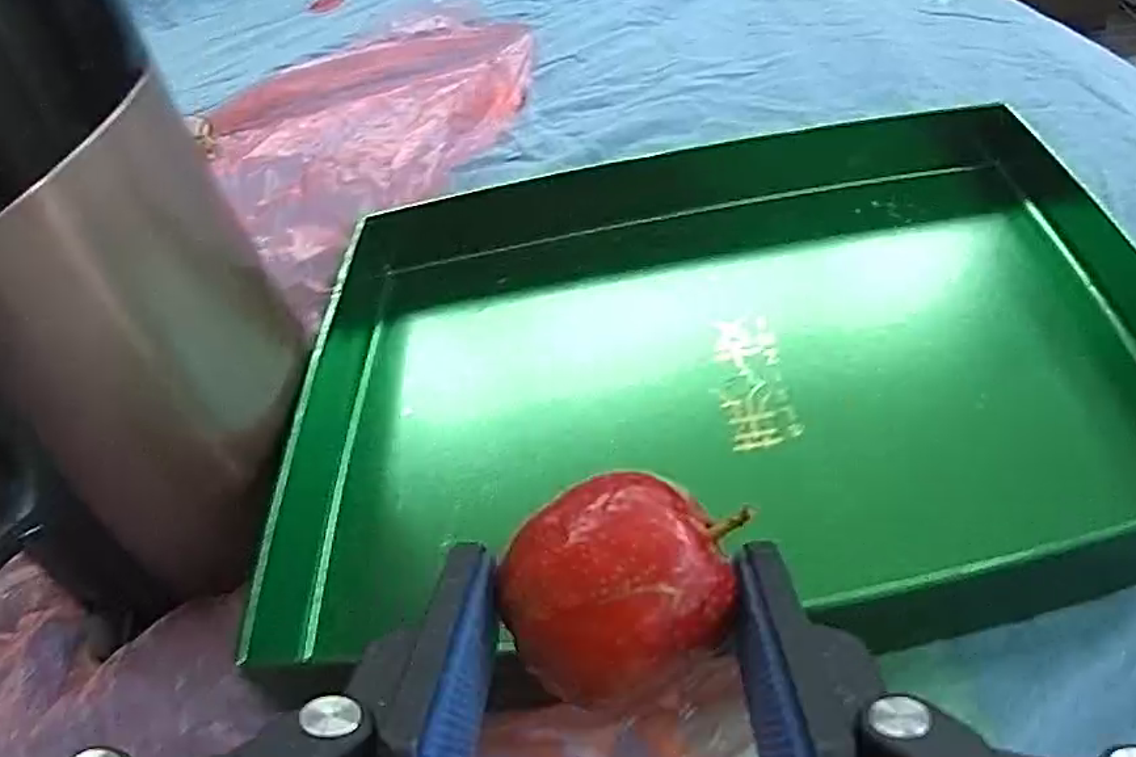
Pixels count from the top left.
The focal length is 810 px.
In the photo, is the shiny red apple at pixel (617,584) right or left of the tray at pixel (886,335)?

left

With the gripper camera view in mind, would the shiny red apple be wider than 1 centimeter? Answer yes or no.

Yes

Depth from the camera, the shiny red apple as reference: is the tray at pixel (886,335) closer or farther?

farther

